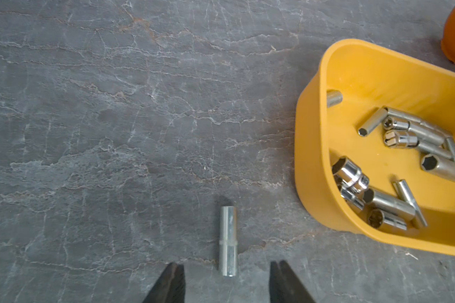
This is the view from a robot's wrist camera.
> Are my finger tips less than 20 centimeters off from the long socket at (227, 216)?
yes
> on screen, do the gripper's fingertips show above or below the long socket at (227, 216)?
below
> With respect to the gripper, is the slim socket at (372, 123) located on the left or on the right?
right
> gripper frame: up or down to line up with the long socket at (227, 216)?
down
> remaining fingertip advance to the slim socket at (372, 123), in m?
0.177 meters
